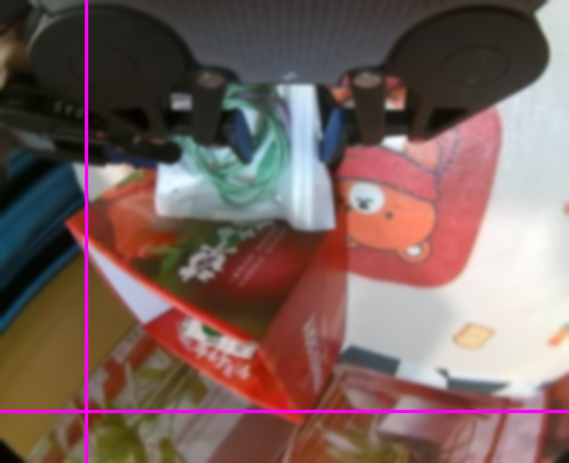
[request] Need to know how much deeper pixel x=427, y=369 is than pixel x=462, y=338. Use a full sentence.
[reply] Pixel x=427, y=369 is farther from the camera than pixel x=462, y=338 by 6.5 cm.
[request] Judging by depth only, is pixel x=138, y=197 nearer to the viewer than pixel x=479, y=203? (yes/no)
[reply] no
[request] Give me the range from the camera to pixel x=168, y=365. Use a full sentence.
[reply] Relative to the camera, pixel x=168, y=365 sits at a depth of 50.2 cm.
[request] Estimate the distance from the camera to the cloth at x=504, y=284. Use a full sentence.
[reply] The scene depth at the cloth at x=504, y=284 is 15.9 cm.
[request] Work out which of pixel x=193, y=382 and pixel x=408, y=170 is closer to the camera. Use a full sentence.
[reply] Comparing how far pixel x=193, y=382 and pixel x=408, y=170 are from the camera, the nearer is pixel x=408, y=170.
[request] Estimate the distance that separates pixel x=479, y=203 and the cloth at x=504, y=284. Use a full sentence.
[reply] From pixel x=479, y=203 to the cloth at x=504, y=284 it is 8.3 cm.
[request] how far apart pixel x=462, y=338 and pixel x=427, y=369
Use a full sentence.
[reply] Pixel x=462, y=338 and pixel x=427, y=369 are 9.8 cm apart.
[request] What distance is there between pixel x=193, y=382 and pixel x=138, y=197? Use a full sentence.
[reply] The segment joining pixel x=193, y=382 and pixel x=138, y=197 has a length of 44.3 cm.
